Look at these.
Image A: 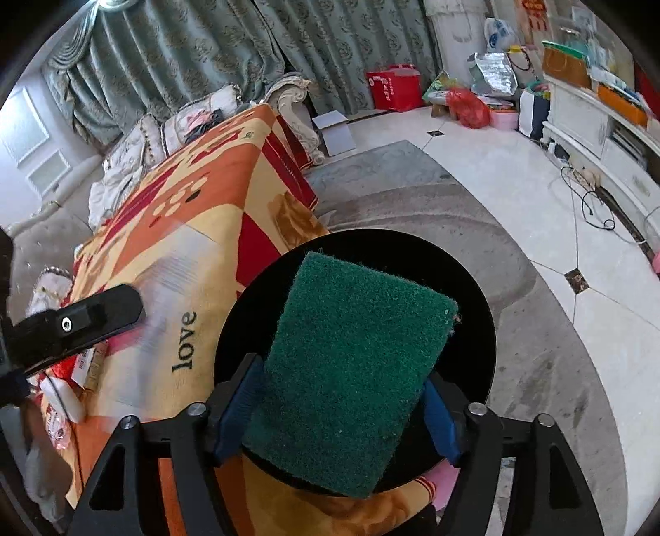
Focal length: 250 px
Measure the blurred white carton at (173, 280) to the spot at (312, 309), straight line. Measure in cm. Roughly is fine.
22

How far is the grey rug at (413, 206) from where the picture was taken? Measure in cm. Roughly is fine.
89

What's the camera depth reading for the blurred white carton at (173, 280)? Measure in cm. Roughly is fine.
25

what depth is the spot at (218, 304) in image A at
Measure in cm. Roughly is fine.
21

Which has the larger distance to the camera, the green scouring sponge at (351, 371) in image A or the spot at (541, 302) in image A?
spot at (541, 302) in image A

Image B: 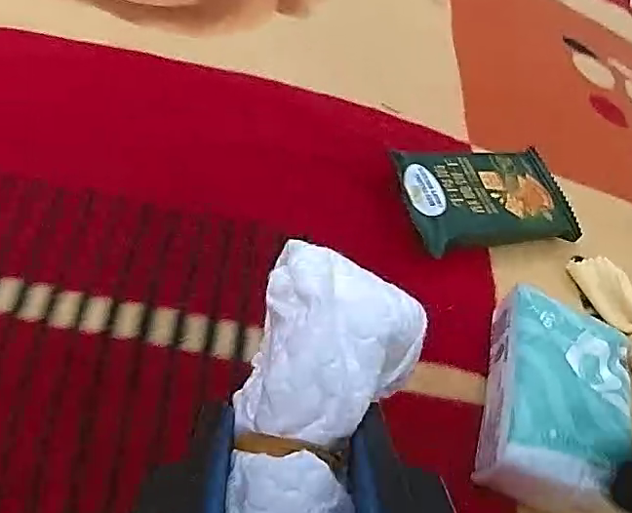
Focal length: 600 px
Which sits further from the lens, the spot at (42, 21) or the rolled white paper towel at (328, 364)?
spot at (42, 21)

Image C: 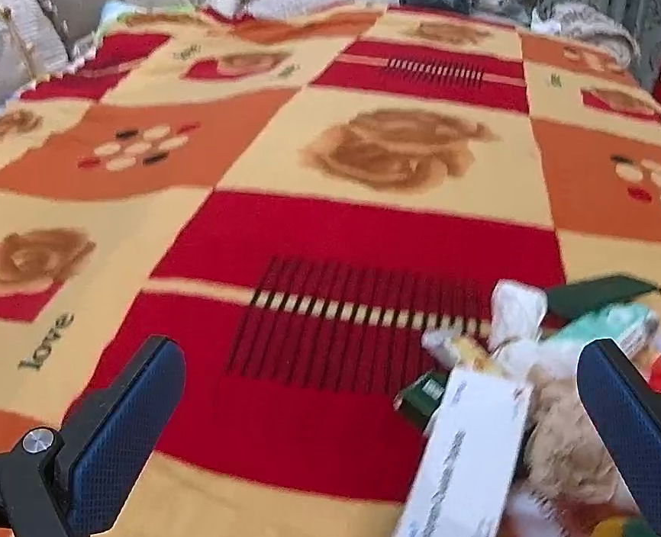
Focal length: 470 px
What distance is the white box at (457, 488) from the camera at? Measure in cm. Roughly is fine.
19

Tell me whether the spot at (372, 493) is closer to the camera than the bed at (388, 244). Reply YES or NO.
YES.

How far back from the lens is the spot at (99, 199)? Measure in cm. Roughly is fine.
46

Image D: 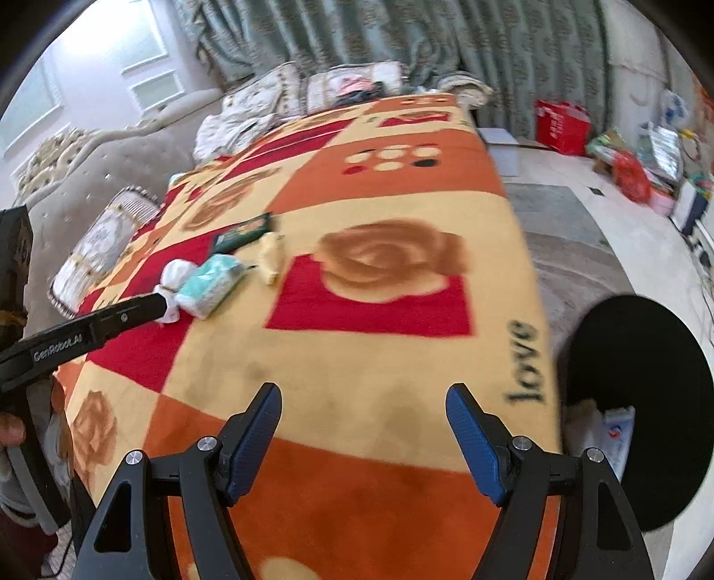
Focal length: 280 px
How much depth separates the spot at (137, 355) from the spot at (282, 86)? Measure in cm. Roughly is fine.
107

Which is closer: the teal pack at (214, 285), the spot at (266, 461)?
spot at (266, 461)

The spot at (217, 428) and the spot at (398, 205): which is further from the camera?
spot at (398, 205)

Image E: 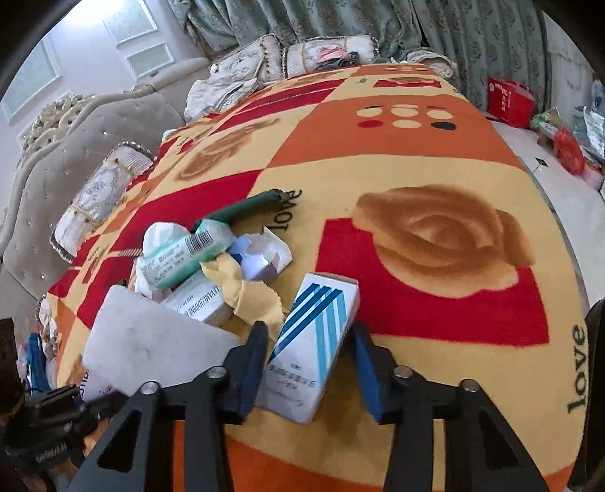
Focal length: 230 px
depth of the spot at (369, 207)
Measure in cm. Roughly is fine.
18

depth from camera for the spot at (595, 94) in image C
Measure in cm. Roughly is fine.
66

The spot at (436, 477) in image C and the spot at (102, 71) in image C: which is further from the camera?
spot at (102, 71) in image C

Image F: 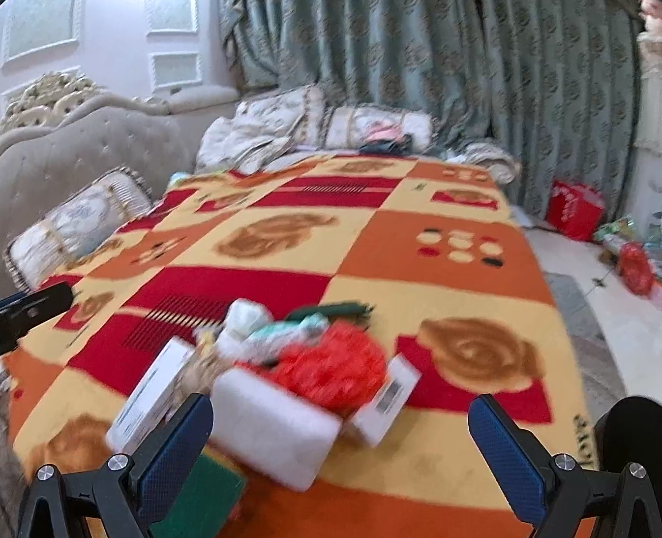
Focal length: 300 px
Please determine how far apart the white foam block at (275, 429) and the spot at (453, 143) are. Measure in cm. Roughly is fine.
182

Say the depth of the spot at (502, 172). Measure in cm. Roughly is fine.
114

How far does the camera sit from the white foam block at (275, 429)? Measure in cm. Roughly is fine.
17

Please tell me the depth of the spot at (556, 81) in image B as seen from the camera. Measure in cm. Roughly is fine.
36

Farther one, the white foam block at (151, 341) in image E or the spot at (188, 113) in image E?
spot at (188, 113) in image E

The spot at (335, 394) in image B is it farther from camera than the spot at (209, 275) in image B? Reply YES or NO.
NO.

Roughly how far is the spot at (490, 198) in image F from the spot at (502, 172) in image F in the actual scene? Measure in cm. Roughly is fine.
63

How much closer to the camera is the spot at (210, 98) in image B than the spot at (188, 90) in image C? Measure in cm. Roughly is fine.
42

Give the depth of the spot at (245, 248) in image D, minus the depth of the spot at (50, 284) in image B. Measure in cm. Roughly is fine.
14

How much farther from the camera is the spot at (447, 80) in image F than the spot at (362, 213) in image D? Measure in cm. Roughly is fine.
128

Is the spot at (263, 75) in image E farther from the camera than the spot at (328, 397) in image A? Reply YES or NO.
YES.

